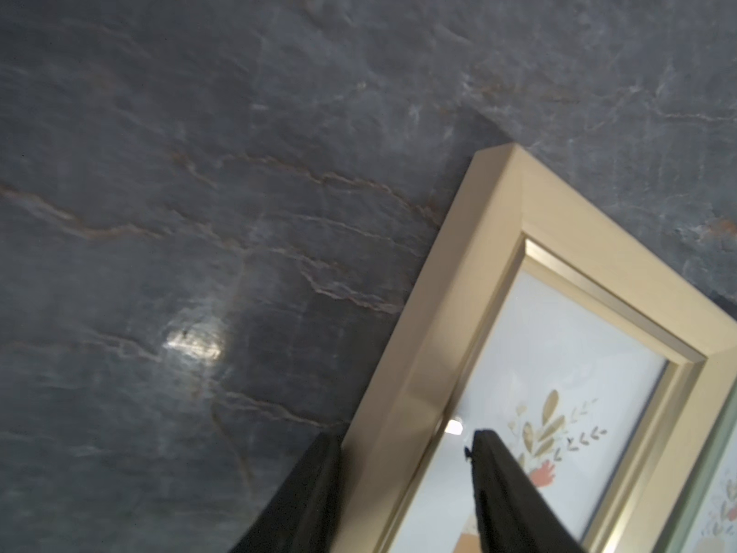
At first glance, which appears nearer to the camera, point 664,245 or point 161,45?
point 161,45

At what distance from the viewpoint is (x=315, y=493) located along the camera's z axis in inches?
3.01

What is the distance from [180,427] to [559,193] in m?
0.123

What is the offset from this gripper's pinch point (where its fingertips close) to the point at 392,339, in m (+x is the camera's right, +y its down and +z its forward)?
(-0.002, -0.031, 0.003)

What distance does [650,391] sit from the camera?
0.121 meters

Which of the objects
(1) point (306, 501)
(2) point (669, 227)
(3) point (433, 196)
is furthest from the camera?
(2) point (669, 227)

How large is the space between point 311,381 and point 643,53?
159mm

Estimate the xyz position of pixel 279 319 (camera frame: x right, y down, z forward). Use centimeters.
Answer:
(-2.5, 1.2, 9.3)

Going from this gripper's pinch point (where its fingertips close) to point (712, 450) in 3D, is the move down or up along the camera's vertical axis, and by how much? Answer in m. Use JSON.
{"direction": "down", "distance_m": 0.023}

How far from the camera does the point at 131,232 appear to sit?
8.3cm

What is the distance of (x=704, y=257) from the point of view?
0.418 feet

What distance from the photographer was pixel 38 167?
0.254 ft

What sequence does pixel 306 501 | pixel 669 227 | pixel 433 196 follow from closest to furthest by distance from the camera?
1. pixel 306 501
2. pixel 433 196
3. pixel 669 227

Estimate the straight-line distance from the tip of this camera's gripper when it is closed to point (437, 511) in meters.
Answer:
0.030

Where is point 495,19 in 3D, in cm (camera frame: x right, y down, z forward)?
(3.9, -7.4, 9.0)

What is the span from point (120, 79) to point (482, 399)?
0.418 feet

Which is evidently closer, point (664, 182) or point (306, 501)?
point (306, 501)

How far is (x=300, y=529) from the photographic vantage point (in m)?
0.069

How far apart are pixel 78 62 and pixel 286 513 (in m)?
0.104

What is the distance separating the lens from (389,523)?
0.286ft

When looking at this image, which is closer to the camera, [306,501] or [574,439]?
[306,501]

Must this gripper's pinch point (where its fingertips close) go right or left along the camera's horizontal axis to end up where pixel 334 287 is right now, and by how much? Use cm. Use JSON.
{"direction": "left", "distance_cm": 1.9}

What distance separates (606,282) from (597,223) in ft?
0.062

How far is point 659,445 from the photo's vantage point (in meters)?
0.117

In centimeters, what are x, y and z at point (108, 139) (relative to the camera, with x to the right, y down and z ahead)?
(-6.1, -3.0, 7.9)

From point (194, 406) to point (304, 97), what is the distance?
0.086 metres

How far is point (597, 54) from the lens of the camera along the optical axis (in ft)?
0.325
